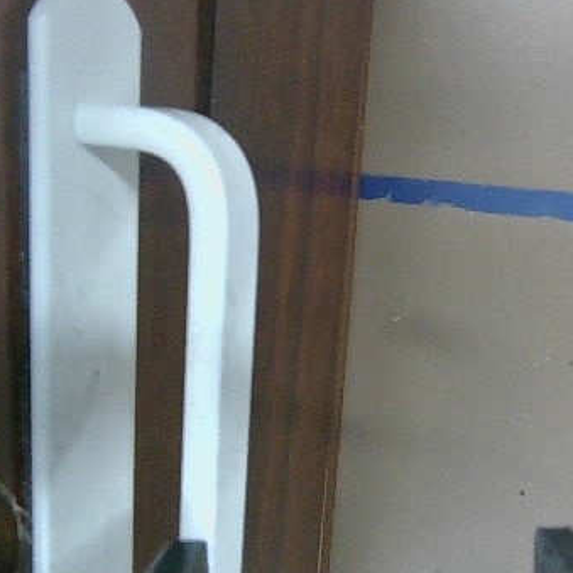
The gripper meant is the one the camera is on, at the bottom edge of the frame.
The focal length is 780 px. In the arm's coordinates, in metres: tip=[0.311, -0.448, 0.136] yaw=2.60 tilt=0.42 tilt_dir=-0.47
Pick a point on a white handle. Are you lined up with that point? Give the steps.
White handle: at (90, 125)
Going straight down, the gripper lands at: (492, 397)
Offset right in the image ≈ -0.038 m
Offset up in the image ≈ 0.089 m
Image right, in the arm's axes = (cos(yaw), sin(yaw)) = (cos(2.60), sin(2.60)) = (-0.857, 0.516)
Image up, in the arm's axes = (-sin(yaw), cos(yaw)) = (-0.516, -0.857)
Move = offset right * image right + offset up * image up = -0.038 * (-0.857, 0.516) + 0.089 * (-0.516, -0.857) = (-0.013, -0.096) m
Target = tip + move = (0.311, -0.448) + (-0.013, -0.096) = (0.298, -0.544) m
Distance to move = sqrt((-0.013)^2 + (-0.096)^2) = 0.097 m
Lined up (within 0.02 m)? 0.097 >= 0.02, so no
